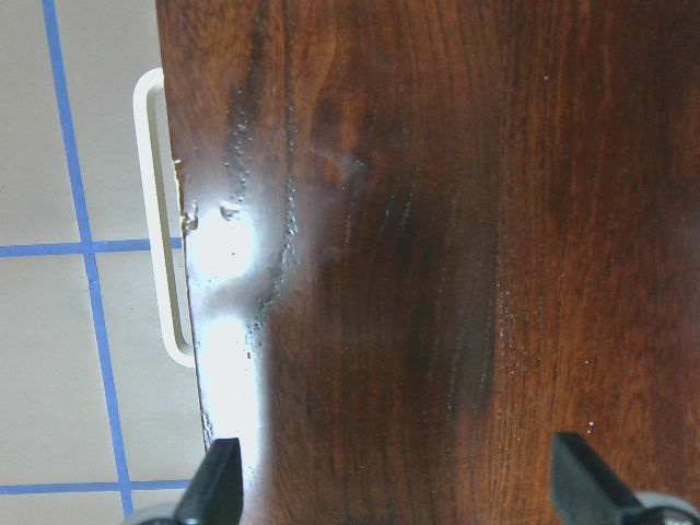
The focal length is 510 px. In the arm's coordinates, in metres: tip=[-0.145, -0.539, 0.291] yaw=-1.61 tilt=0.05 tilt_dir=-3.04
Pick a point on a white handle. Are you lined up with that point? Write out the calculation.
White handle: at (149, 84)
Spot straight below the gripper: (378, 353)
Gap right in the image ≈ -0.116 m
Gap up in the image ≈ 0.137 m
Image right, in the arm's axes = (cos(yaw), sin(yaw)) = (cos(-1.61), sin(-1.61)) = (-0.039, -0.999)
Image up, in the arm's axes = (-sin(yaw), cos(yaw)) = (0.999, -0.039)
Move = gap right * image right + gap up * image up = -0.116 * (-0.039, -0.999) + 0.137 * (0.999, -0.039) = (0.141, 0.111) m
New position = tip + move = (-0.145, -0.539) + (0.141, 0.111) = (-0.004, -0.428) m
Length of the move = sqrt(0.141^2 + 0.111^2) = 0.179 m
Lined up (within 0.02 m)? 0.179 >= 0.02, so no
